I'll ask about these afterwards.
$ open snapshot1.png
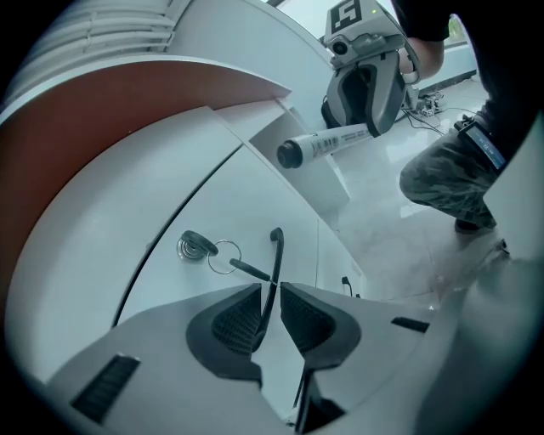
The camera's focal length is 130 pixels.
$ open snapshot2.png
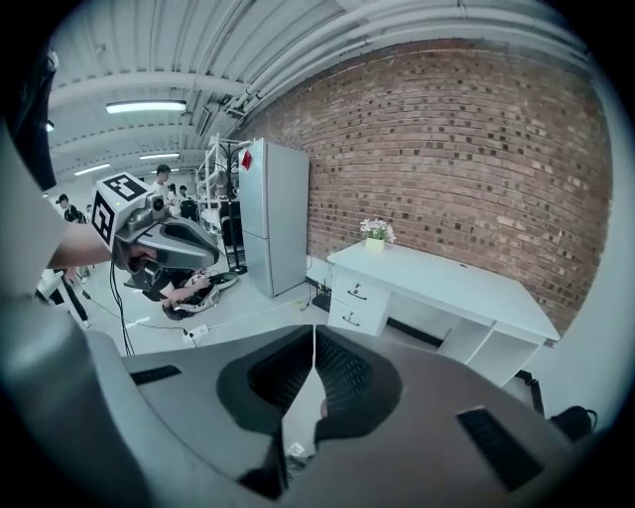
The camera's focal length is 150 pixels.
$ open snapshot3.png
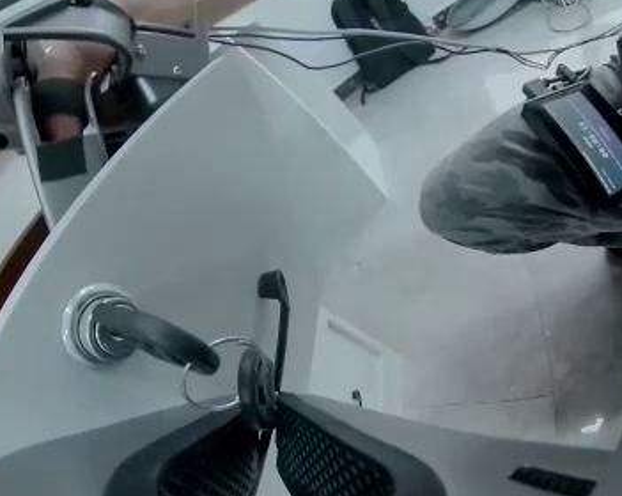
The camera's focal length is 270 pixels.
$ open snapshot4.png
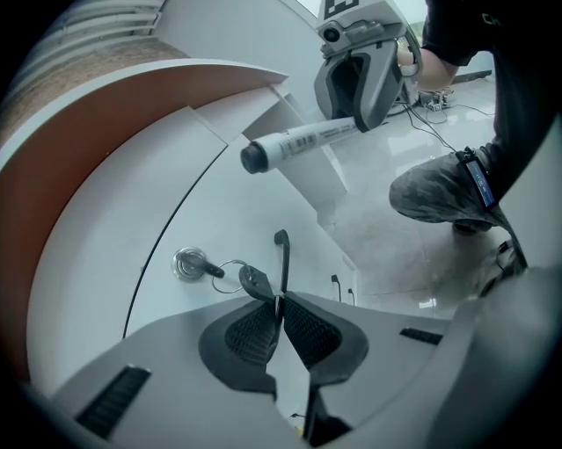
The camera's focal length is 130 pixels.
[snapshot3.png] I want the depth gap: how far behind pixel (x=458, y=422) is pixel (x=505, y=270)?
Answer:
9.5 cm
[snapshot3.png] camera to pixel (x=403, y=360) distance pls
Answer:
56.4 cm
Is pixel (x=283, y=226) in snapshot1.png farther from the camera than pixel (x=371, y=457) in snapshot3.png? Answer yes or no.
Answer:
yes
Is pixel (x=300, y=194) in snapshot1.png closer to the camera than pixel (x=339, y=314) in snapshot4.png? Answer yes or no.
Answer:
no
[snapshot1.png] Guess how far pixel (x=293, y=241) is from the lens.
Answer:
18.8 cm
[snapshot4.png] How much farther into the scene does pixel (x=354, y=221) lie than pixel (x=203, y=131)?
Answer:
54.8 cm
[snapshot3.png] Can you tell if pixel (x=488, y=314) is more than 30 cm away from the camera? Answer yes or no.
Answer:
yes
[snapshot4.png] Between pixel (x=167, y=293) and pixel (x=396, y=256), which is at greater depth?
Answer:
pixel (x=396, y=256)
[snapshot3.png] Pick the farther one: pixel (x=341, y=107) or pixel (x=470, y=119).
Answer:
pixel (x=341, y=107)
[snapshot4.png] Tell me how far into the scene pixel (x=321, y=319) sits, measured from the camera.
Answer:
6.3 cm
